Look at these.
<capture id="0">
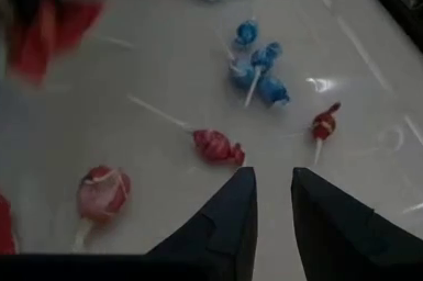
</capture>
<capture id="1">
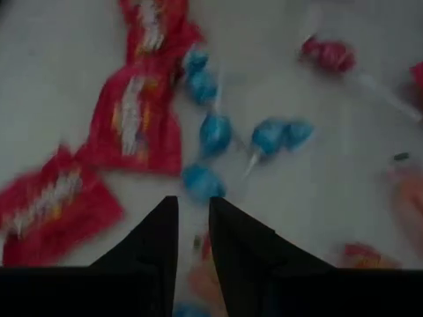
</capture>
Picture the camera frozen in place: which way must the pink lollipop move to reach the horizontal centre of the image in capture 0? right
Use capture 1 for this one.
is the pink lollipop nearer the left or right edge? right
